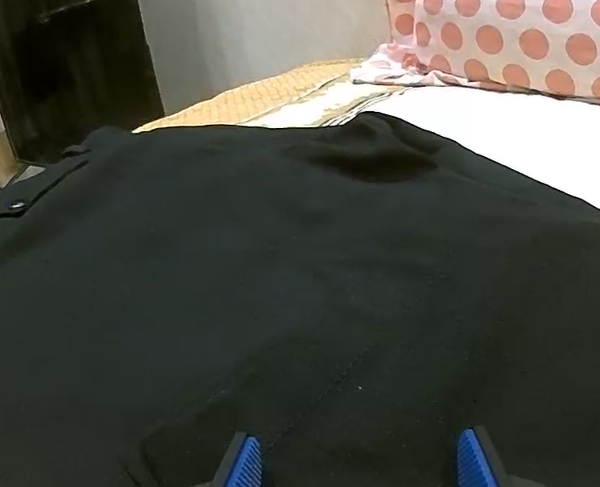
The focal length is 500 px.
the TV @ (64, 29) z-depth - 91.1 cm.
the pants @ (442, 295) range from camera - 16.5 cm.
pixel (472, 344) distance from lens - 14.6 cm.
farther of pixel (102, 444) and pixel (576, 125) - Pixel (576, 125).
pixel (283, 319)/pixel (200, 105) closer to camera - Pixel (283, 319).
pixel (333, 441) distance to camera - 12.4 cm.
